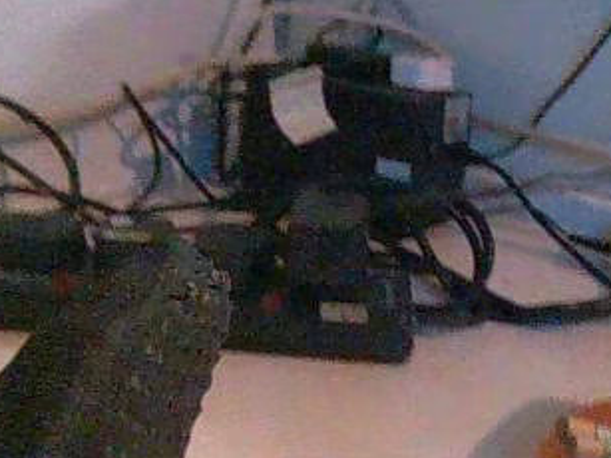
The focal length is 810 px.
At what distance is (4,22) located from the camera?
532 millimetres

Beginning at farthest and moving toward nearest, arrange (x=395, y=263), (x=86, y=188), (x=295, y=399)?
1. (x=86, y=188)
2. (x=395, y=263)
3. (x=295, y=399)

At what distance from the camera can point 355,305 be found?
1.340 feet

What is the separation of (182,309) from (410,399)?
0.987ft

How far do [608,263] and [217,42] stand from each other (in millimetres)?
363

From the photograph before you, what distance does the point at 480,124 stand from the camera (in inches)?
24.46

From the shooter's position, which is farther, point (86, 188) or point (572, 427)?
point (86, 188)

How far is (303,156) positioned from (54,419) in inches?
20.17

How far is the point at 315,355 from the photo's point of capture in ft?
1.335

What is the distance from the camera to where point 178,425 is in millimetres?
89

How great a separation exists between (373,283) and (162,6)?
12.58 inches

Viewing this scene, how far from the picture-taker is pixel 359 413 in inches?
14.33

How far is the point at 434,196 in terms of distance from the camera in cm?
48.5

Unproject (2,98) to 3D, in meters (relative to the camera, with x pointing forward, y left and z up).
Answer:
(0.522, 0.184, 0.081)

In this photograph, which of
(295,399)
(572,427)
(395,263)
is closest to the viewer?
(572,427)

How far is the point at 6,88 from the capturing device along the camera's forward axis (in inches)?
21.43

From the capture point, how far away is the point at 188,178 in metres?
0.663

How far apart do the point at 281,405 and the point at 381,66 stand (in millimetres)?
297

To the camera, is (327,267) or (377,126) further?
(377,126)

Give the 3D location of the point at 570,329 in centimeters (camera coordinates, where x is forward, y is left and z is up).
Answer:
(45.2, -15.4, -5.9)

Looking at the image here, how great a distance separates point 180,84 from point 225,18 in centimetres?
9.4

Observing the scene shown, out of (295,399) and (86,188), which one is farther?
(86,188)

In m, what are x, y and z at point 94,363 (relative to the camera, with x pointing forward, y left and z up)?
(0.075, 0.019, -0.012)
